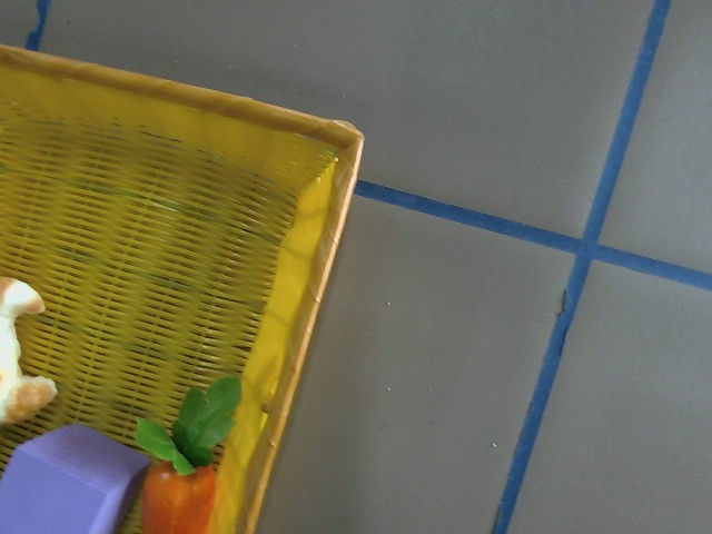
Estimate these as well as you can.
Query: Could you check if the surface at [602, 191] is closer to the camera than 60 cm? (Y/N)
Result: Y.
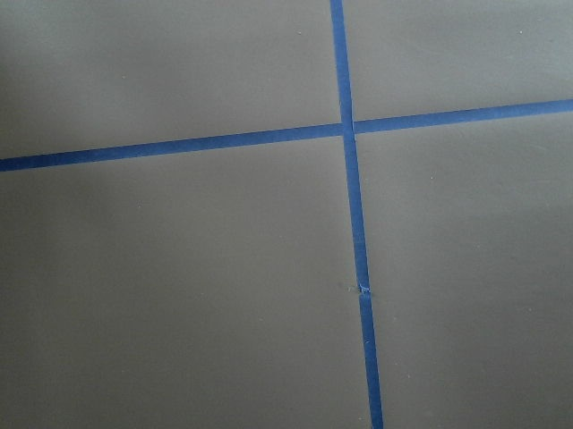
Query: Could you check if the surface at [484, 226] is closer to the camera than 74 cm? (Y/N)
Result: Y.
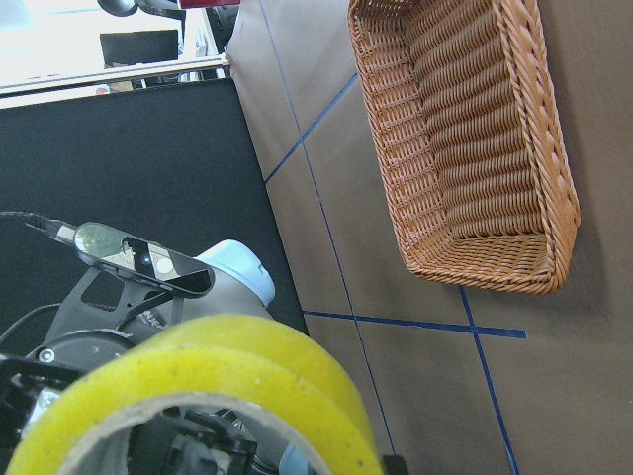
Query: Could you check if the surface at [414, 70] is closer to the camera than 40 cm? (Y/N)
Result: N.
